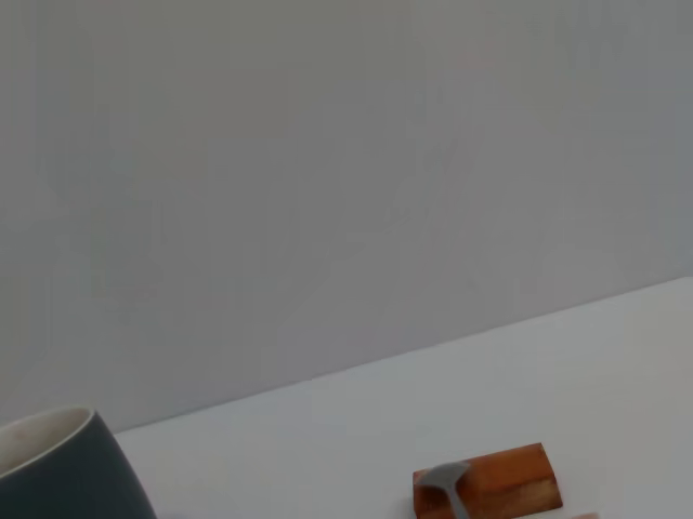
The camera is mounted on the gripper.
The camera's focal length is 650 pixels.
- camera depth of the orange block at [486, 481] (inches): 11.1
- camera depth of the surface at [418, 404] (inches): 16.2
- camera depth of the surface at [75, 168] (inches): 18.6
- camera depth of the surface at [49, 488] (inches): 10.3
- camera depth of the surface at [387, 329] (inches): 19.8
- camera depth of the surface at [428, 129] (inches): 18.2
